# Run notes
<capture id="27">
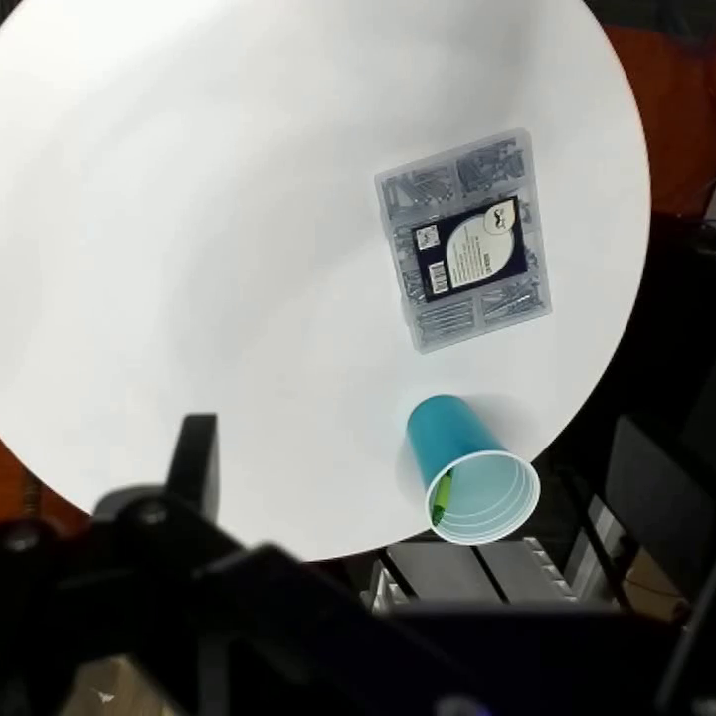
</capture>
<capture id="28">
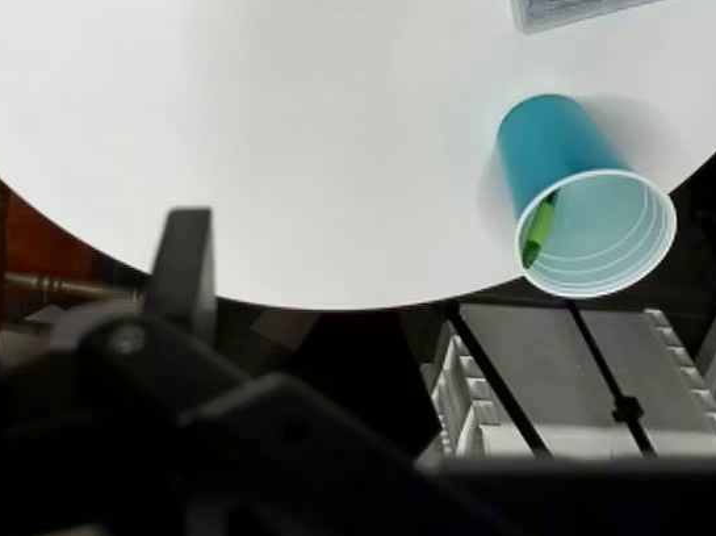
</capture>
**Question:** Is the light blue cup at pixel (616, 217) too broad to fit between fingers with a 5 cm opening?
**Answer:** yes

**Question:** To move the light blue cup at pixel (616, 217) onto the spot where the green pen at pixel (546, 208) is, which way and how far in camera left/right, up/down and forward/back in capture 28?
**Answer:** 4.8 cm to the left, 0.7 cm up and 1.4 cm back

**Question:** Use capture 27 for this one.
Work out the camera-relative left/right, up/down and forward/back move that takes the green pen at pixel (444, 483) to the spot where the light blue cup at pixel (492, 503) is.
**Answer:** 4.6 cm to the right, 2.0 cm down and 1.6 cm forward

